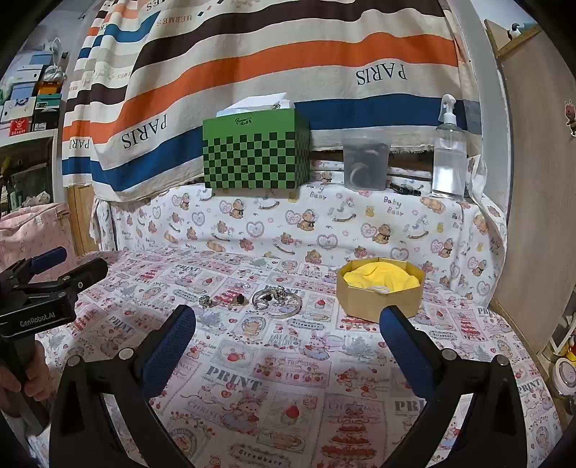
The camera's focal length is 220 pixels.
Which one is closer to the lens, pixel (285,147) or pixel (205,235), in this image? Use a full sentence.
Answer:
Between pixel (285,147) and pixel (205,235), the lens is nearest to pixel (285,147).
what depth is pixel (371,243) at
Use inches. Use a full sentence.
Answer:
Along the camera's viewing axis, pixel (371,243) is 14.3 inches out.
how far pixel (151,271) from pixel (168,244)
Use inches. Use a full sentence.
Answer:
The direct distance between pixel (151,271) and pixel (168,244) works out to 5.9 inches.
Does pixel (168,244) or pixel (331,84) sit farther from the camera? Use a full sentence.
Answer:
Out of pixel (168,244) and pixel (331,84), the one further from the camera is pixel (168,244).
